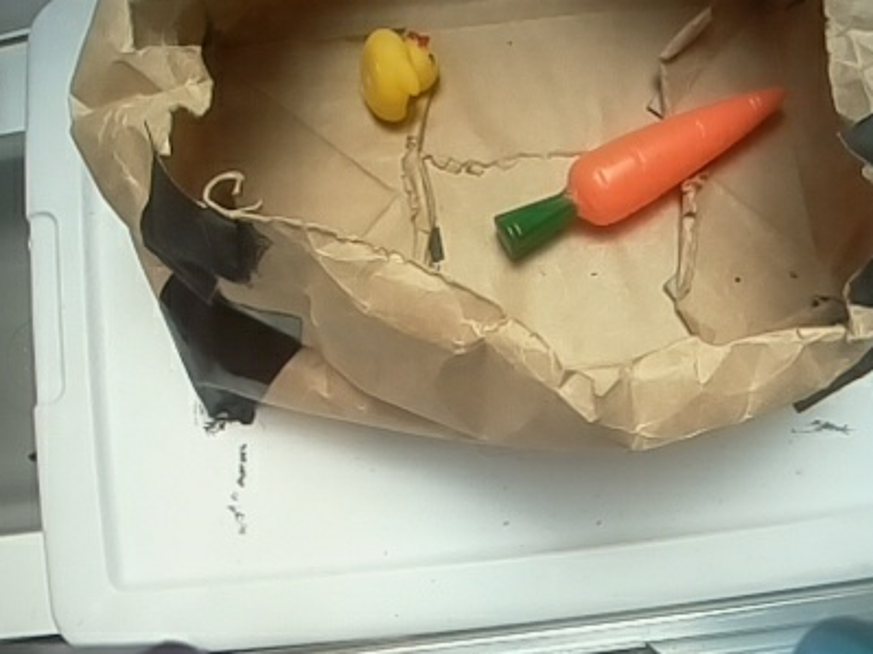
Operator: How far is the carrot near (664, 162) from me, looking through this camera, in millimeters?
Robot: 275 mm, roughly.
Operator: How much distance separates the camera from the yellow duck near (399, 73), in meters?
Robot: 0.275 m.
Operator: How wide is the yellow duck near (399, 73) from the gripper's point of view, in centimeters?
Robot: I'd say 3.0 cm.
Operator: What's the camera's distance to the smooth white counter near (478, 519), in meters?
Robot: It's roughly 0.283 m from the lens.
